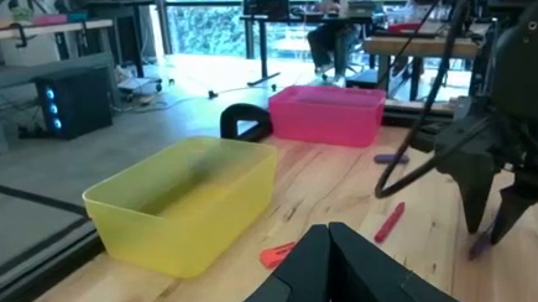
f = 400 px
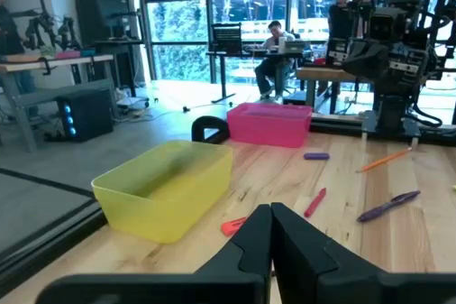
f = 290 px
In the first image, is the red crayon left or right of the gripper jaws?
right

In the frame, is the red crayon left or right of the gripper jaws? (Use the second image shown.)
right

